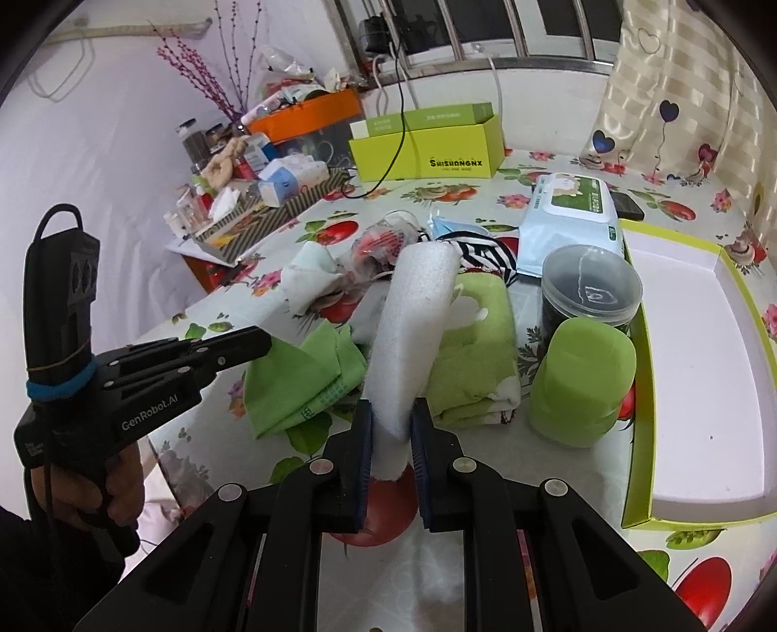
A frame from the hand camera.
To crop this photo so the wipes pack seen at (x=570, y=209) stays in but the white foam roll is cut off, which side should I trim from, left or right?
left
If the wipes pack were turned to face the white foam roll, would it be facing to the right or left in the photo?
left
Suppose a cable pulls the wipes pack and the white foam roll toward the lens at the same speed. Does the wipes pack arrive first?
no
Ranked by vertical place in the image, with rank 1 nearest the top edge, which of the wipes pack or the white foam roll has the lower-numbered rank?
the wipes pack
